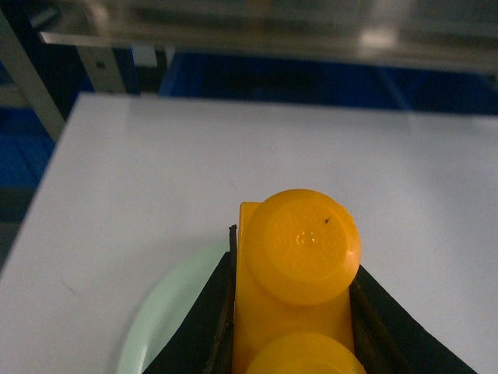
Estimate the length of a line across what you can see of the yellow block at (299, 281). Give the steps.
Actual span: about 2.7 cm
Endpoints: (236, 281), (351, 281)
Span in the image = 351 - 236 = 115 px
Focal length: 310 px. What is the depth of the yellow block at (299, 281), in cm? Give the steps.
Depth = focal length * actual span / span in the image = 310 * 2.7 / 115 = 7.3 cm
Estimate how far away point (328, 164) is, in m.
0.30
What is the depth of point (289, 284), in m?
0.07
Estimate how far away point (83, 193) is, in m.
0.26
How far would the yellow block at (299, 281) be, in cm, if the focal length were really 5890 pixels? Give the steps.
Depth = focal length * actual span / span in the image = 5890 * 2.7 / 115 = 138.3 cm
